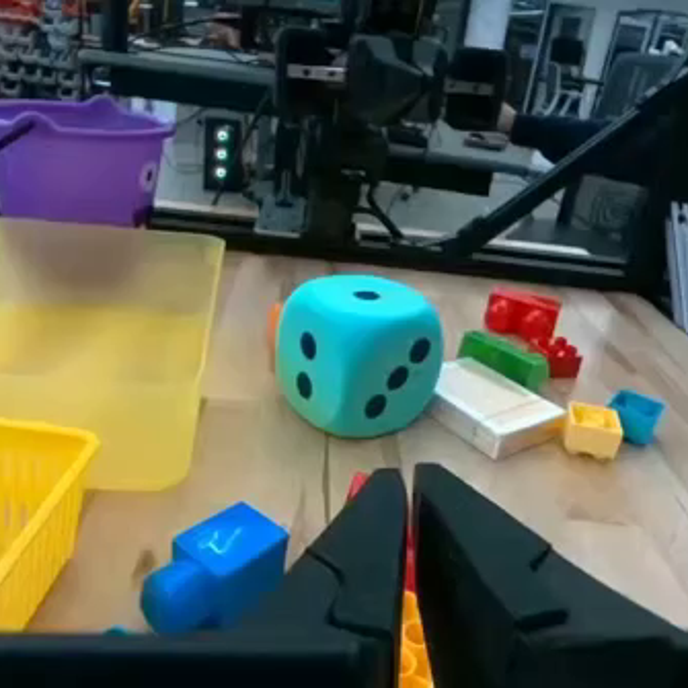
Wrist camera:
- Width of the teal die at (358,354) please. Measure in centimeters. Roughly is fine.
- ~10 centimeters
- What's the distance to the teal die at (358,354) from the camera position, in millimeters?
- ~377 millimeters
